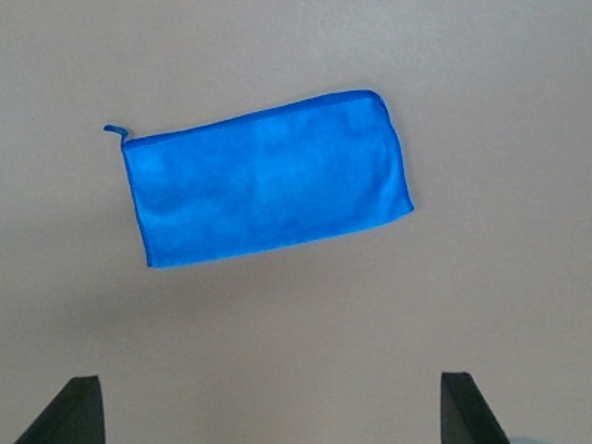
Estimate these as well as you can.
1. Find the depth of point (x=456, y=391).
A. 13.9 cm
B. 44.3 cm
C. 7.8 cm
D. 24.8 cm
A
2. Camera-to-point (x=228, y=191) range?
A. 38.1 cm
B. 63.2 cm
B
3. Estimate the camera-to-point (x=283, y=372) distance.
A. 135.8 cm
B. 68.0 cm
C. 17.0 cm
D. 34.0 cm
B
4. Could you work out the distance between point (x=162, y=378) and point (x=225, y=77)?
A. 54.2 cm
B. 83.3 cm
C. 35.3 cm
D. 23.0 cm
C
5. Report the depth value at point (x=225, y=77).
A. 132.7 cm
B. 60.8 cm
B
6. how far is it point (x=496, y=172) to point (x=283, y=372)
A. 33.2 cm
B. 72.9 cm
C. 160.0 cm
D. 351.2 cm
A
